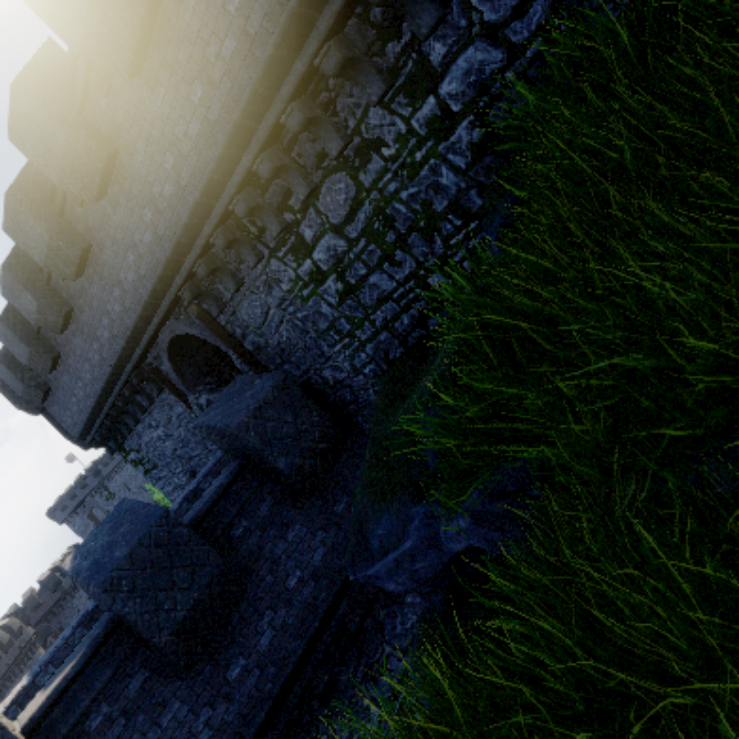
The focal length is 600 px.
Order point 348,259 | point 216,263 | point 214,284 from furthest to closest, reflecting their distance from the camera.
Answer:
1. point 214,284
2. point 216,263
3. point 348,259

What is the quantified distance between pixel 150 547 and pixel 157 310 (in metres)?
5.16

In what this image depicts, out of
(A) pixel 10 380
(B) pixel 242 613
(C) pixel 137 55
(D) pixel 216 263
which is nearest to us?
(C) pixel 137 55

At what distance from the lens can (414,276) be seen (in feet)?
27.7

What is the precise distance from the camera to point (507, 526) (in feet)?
15.5

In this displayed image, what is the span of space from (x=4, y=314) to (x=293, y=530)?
35.7 ft

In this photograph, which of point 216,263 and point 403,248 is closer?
point 403,248

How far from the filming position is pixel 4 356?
18045 mm

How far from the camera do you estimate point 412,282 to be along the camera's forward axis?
8.53 m

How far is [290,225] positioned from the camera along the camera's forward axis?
8.96 meters

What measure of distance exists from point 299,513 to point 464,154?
6.62m

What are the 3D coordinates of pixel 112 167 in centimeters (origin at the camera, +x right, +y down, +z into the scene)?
(-422, -332, 926)

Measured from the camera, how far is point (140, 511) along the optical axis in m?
9.24

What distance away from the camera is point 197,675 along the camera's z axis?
29.7ft

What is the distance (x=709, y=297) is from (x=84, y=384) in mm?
16853

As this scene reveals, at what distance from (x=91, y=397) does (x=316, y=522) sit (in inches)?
386

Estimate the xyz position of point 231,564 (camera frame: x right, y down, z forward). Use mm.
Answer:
(-2191, 2980, 9760)

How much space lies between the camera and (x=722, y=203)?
3061 mm

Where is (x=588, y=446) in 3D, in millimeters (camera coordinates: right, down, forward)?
(1195, 403, 3543)

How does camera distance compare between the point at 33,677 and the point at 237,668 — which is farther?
the point at 33,677

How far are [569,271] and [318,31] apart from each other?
4177mm

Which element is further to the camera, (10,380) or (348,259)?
(10,380)

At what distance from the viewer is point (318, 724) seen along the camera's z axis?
10.2m
